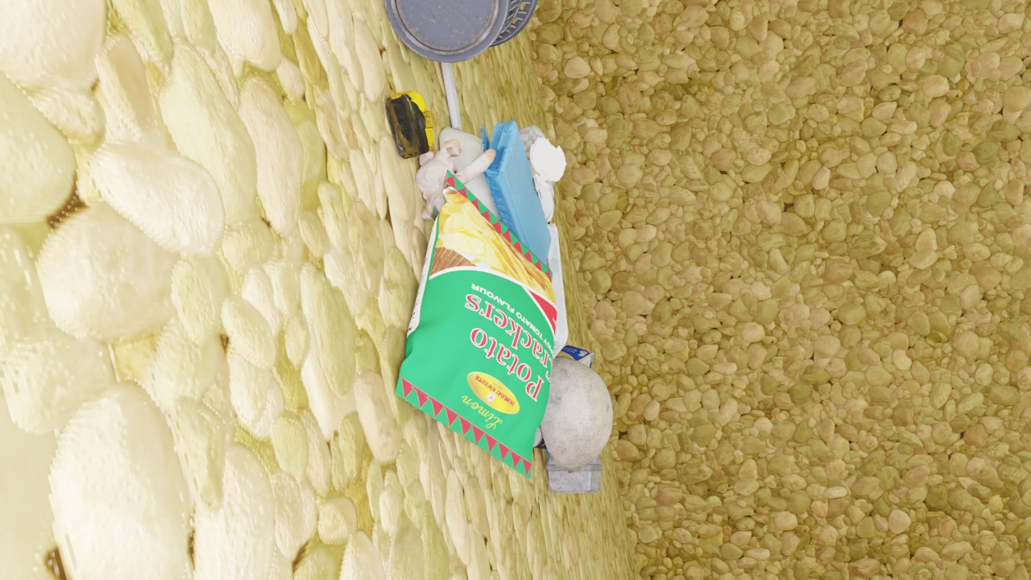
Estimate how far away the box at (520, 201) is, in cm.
97.7
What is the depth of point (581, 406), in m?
1.09
